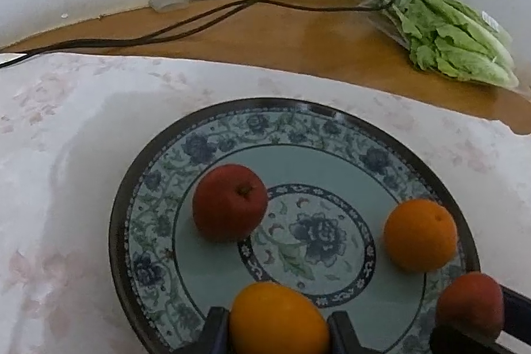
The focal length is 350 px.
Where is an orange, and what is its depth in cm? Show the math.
Pixel: (279, 334)
Edges: (230, 334), (329, 334)
Size in pixels = 329 - 230 = 99 px
Real size ≈ 3.1 cm
Distance from the camera = focal length × real size / size in pixels = 350 × 3.1 / 99 = 11.0 cm
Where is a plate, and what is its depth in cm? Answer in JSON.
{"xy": [152, 204], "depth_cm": 14.9}
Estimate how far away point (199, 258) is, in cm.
14.5
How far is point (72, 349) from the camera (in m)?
0.115
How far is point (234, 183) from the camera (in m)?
0.136
